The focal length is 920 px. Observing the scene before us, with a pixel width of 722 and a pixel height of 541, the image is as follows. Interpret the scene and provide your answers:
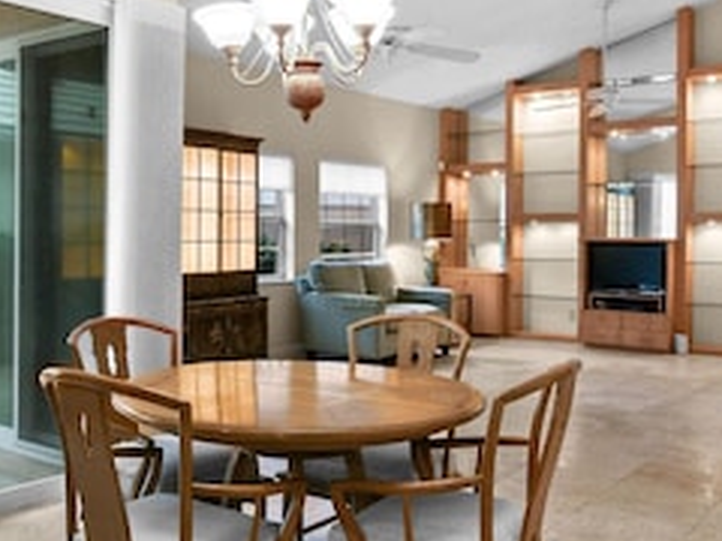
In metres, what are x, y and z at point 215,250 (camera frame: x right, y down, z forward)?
(-1.21, -0.16, 7.33)

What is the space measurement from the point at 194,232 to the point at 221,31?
154 inches

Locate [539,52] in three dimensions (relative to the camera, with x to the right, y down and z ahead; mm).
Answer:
(1885, -2391, 10368)

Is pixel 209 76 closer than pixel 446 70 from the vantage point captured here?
Yes

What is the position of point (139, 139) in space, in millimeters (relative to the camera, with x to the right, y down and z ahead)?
(-1084, -635, 4332)

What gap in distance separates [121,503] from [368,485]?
612 millimetres

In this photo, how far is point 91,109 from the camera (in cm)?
433

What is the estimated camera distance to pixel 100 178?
4.38m

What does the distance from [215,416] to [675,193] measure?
8.44 metres

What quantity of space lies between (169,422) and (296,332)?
267 inches

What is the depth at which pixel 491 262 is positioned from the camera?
11.6 meters

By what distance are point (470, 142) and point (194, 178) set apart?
5544mm

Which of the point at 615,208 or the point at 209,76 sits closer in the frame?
the point at 209,76

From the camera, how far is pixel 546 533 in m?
3.96

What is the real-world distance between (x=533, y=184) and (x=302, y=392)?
28.1ft

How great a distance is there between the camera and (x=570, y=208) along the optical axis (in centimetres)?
1087

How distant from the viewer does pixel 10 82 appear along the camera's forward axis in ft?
13.0

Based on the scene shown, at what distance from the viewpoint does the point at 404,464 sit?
317cm

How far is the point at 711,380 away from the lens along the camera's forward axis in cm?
828

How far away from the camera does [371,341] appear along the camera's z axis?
29.8 feet
